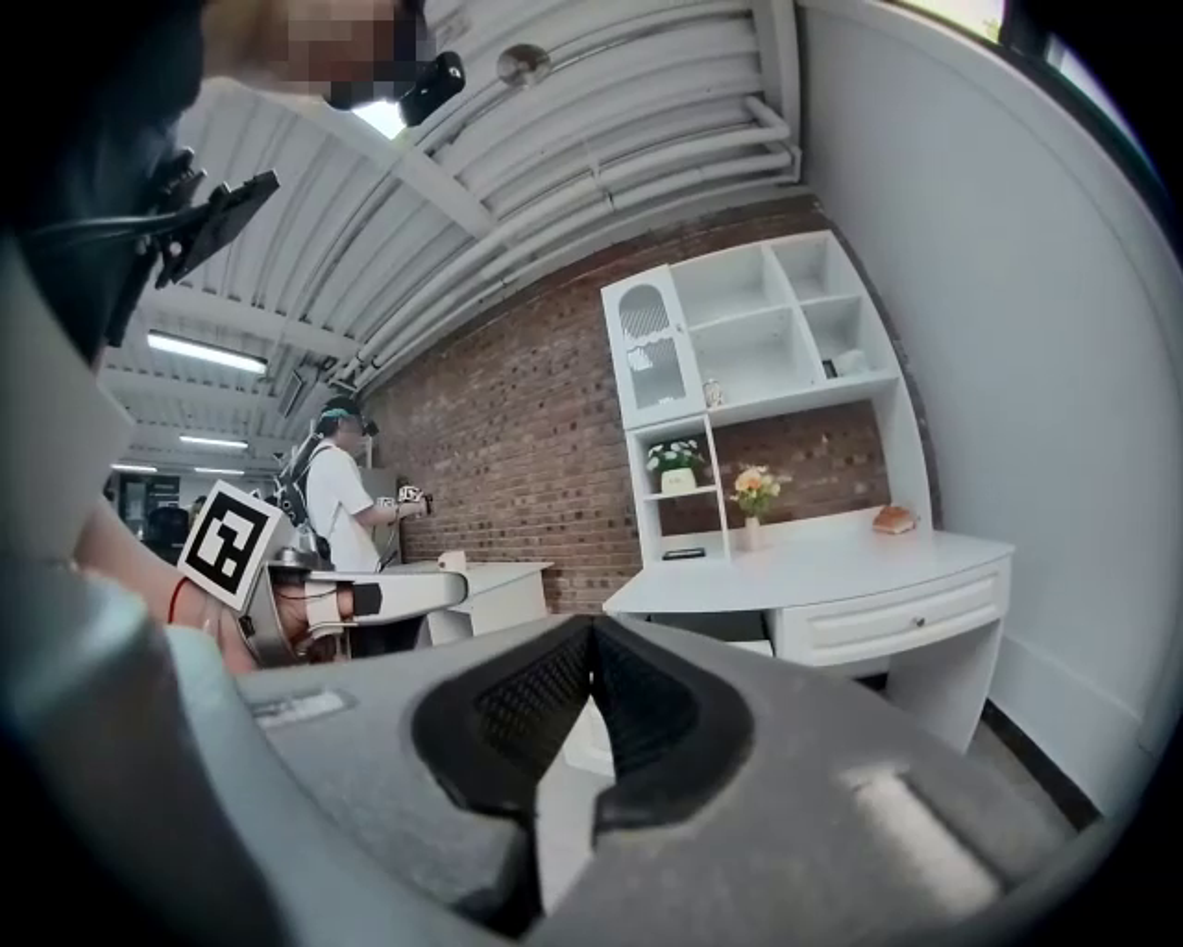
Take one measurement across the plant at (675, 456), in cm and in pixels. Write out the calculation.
Real size ≈ 18.0 cm
Opposite edges: (648, 460), (697, 453)
Size in the image = √((697 − 648)² + (460 − 453)²) = 49 px
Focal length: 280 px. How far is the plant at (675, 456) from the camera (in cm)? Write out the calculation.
Depth = focal length × real size ÷ size in the image = 280 × 18.0 ÷ 49 = 102.9 cm
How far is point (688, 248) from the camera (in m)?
1.265
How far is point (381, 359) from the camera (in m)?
2.029
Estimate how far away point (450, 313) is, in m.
1.776
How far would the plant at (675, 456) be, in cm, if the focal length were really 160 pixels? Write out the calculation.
Depth = focal length × real size ÷ size in the image = 160 × 18.0 ÷ 49 = 58.8 cm
